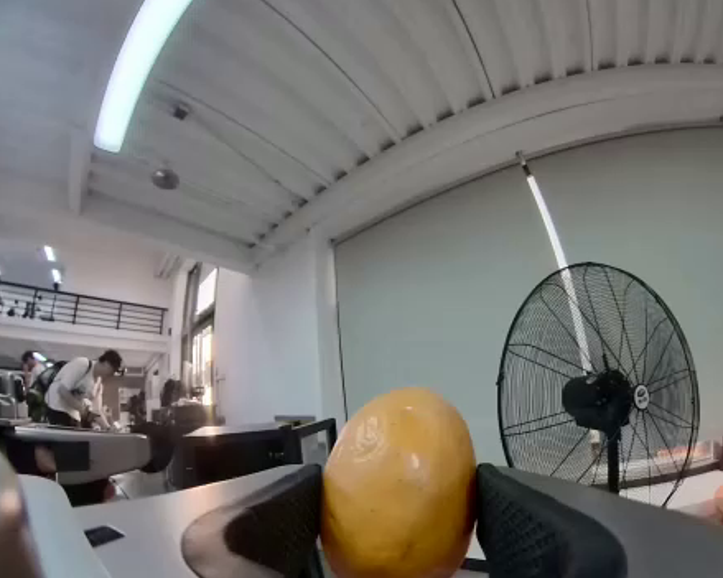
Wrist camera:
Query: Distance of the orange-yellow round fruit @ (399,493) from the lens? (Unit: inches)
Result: 2.3 in
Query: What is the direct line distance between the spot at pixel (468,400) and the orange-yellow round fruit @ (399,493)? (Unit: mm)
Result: 1707 mm
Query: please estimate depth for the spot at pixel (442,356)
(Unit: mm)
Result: 1672 mm
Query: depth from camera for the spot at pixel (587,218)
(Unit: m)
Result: 1.309 m
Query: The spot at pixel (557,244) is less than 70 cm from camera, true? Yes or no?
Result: No
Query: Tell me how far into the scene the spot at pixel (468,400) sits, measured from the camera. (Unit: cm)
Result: 146.0 cm
